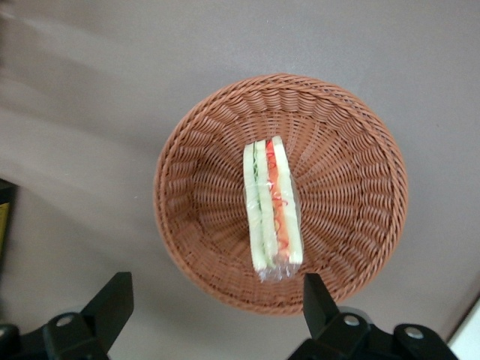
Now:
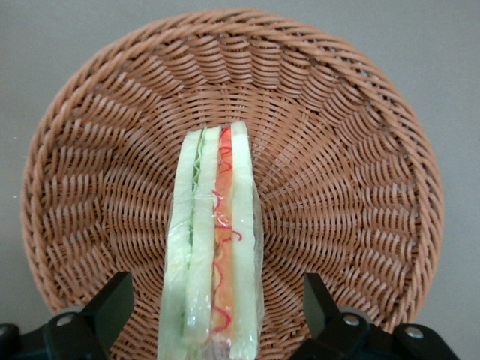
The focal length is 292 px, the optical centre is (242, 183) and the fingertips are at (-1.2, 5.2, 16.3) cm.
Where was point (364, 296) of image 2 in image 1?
[366, 236]
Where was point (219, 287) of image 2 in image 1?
[279, 229]
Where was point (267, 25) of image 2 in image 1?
[289, 81]
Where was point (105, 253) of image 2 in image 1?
[197, 227]
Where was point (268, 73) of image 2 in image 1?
[291, 104]
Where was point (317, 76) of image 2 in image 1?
[321, 104]
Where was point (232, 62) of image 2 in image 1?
[269, 101]
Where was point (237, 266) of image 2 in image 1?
[287, 218]
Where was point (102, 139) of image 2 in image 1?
[192, 155]
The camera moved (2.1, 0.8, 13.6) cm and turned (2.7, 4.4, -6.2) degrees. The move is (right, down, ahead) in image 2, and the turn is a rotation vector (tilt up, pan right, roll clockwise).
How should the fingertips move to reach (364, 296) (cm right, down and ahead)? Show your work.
Same point in image 1: (366, 236)
Lens distortion: small
With the camera's turn undone = (366, 236) rotated by (-2.7, -4.4, 6.2) degrees = (335, 260)
Parallax in y = 260 - 296 = -36 px
Pixels from centre = 260 - 183 = 77 px
Depth = (focal length * move down - pixels from centre * move ahead) / parallax = (292 * 0.8 - 77 * 13.6) / (-36) = (233.6 - 1047.2) / (-36) = -813.6 / (-36) = 22.6 cm
Right of the camera = (x - centre x) * depth / focal length = (364 - 242) * 22.6 / 292 = 9.4 cm
Down from the camera = (y - centre y) * depth / focal length = (296 - 183) * 22.6 / 292 = 8.7 cm
From the fingertips = (right, down, depth) - fingertips = (9.4, 8.7, 22.6) - (-1.2, 5.2, 16.3) = (10.6, 3.5, 6.3) cm
Between the fingers? no
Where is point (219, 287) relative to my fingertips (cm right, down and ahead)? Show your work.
Same point in image 1: (279, 229)
Lens distortion: small
With the camera's turn undone = (279, 229) rotated by (-2.7, -4.4, 6.2) degrees = (251, 245)
Parallax in y = 245 - 287 = -42 px
Pixels from centre = 245 - 183 = 62 px
Depth = (focal length * move down - pixels from centre * move ahead) / parallax = (292 * 0.8 - 62 * 13.6) / (-42) = (233.6 - 843.2) / (-42) = -609.6 / (-42) = 14.5 cm
Right of the camera = (x - centre x) * depth / focal length = (219 - 242) * 14.5 / 292 = -1.1 cm
Down from the camera = (y - centre y) * depth / focal length = (287 - 183) * 14.5 / 292 = 5.2 cm
From the fingertips = (right, down, depth) - fingertips = (-1.1, 5.2, 14.5) - (-1.2, 5.2, 16.3) = (0.1, 0.0, -1.8) cm
Between the fingers? yes
